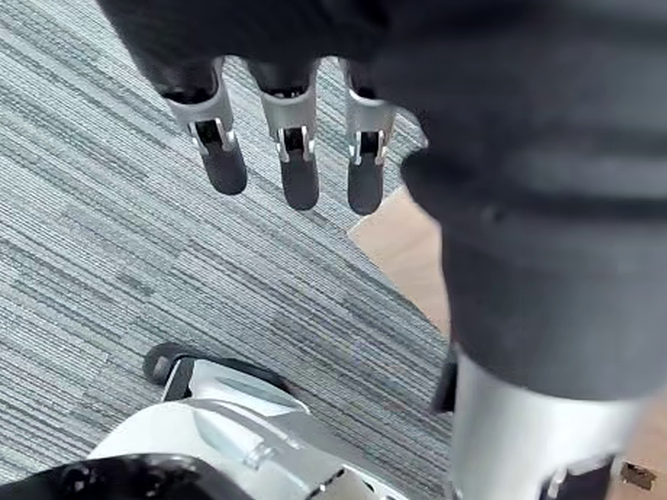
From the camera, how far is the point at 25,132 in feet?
1.91

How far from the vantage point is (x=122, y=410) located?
542mm

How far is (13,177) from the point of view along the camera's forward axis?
1.860 ft

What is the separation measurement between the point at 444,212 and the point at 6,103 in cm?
69.7

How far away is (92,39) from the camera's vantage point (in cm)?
62.7

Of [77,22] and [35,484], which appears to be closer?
[35,484]

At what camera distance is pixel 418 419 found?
24.99 inches

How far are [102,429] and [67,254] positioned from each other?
0.22 m

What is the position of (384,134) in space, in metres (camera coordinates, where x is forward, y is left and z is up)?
(0.150, -0.018, 0.038)

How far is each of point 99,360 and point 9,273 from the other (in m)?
0.14

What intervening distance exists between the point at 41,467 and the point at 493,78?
64.3 centimetres

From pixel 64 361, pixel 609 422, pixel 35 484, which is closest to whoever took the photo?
pixel 609 422

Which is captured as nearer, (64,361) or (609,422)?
(609,422)

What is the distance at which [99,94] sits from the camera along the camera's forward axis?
0.61 m

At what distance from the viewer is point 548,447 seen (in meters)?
0.06

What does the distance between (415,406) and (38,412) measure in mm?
484

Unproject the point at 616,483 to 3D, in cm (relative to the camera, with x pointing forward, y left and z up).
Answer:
(61.8, -42.3, -34.7)

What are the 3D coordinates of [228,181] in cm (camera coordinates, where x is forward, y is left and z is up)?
(17.8, 4.0, 2.6)

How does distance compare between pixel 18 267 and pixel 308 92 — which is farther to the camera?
pixel 18 267

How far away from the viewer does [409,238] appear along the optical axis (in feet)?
1.57

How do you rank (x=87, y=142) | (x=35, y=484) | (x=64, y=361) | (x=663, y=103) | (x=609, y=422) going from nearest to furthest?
(x=663, y=103), (x=609, y=422), (x=35, y=484), (x=64, y=361), (x=87, y=142)

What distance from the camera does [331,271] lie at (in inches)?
25.49

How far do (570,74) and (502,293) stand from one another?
0.076ft
